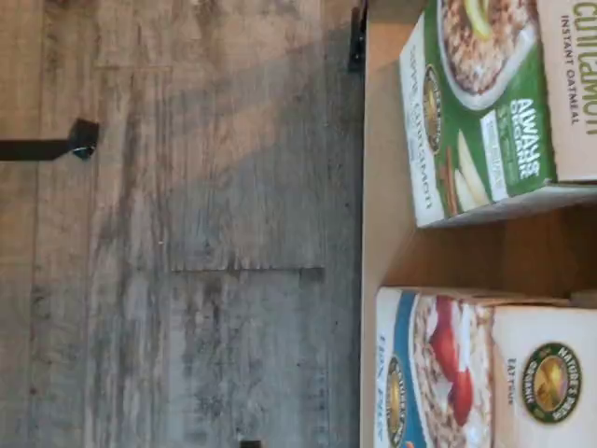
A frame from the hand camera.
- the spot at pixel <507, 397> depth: 0.198 m
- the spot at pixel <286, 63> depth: 0.494 m
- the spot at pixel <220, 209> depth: 0.483 m
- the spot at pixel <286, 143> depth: 0.487 m
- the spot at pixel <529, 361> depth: 0.198 m
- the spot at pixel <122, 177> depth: 0.487 m
